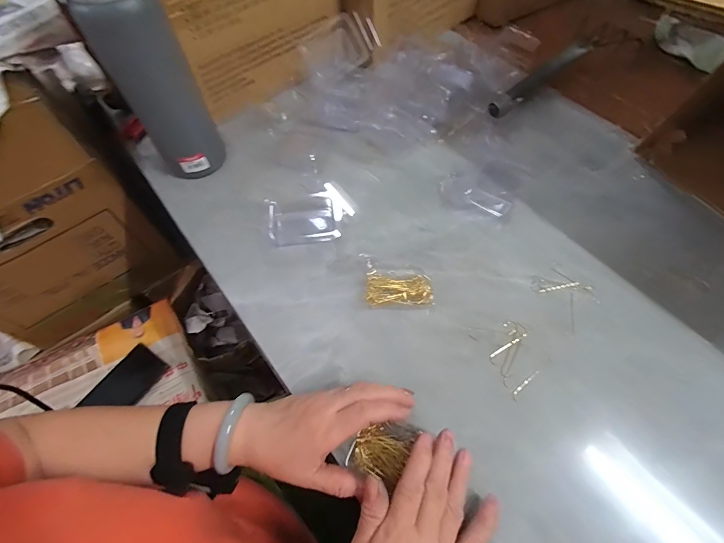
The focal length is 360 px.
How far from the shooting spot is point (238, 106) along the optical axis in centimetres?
57.4

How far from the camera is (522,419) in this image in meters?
0.35

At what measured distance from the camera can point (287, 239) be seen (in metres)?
0.45

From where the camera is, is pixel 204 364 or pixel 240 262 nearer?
pixel 240 262

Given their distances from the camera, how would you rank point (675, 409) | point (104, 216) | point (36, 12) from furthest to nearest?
point (104, 216) → point (36, 12) → point (675, 409)

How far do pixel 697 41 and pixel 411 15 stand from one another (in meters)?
0.49

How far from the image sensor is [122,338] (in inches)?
26.45

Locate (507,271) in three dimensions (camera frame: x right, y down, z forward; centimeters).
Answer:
(17.3, 0.0, 42.8)

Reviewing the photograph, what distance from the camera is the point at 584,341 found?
14.92 inches

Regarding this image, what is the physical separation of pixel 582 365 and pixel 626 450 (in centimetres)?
7.9

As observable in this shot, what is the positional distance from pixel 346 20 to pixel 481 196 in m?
0.35

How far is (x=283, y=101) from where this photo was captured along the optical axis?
60.9 centimetres

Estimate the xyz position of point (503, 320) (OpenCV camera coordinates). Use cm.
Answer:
(15.6, 5.5, 39.9)

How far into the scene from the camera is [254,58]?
1.784ft

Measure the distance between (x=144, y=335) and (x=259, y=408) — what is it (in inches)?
18.50

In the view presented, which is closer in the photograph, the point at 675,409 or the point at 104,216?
the point at 675,409

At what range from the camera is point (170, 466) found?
0.31 meters

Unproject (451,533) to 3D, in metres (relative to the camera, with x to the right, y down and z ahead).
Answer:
(0.070, 0.204, 0.282)

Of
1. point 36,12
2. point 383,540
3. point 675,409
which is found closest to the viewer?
point 383,540

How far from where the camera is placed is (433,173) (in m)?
0.51

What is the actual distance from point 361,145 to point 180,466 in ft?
1.47

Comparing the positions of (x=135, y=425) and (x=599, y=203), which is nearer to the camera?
(x=135, y=425)

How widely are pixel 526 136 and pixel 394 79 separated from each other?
0.719 feet
